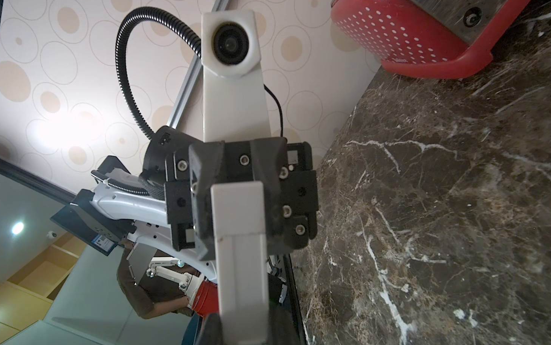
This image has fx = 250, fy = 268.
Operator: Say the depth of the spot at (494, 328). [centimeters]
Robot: The spot at (494, 328) sits about 22.6 cm away.
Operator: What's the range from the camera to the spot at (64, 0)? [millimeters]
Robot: Roughly 607 mm.
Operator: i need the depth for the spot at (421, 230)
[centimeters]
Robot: Somewhere near 33.1 cm.
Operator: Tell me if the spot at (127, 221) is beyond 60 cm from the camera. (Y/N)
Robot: N
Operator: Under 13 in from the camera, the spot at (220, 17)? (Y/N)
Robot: Y
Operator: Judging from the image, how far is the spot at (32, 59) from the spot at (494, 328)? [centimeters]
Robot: 103.9 cm
